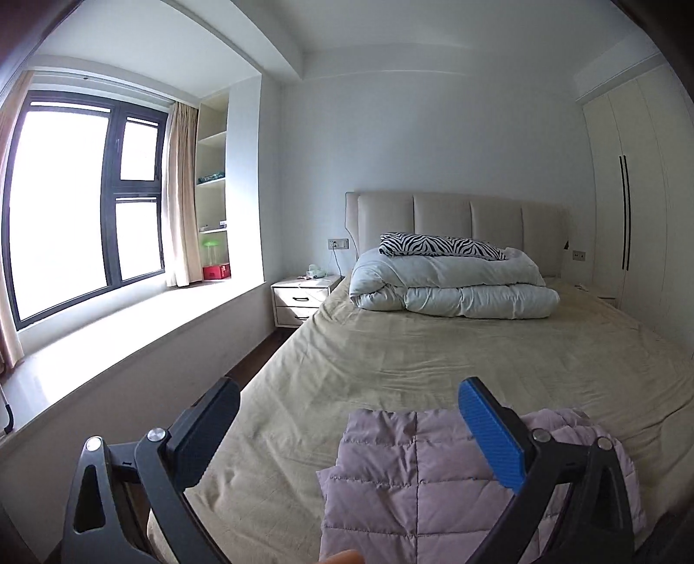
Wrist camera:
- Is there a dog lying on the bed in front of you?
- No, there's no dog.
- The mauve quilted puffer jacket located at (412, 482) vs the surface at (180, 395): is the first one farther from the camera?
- no
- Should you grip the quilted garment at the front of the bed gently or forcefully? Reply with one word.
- Gently
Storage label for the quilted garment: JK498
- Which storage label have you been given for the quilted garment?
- The storage label for the quilted garment is JK498.
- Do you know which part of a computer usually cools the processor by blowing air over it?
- The cooling fan
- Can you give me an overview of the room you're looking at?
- I'm looking at a bedroom with a large bed that has a beige sheet and a padded headboard. A folded white duvet and a zebra-striped item sit near the headboard, and a quilted pinkish-purple garment lies at the near end. There's a dark-framed window with a wide sill on the left and a pale wardrobe on the right.
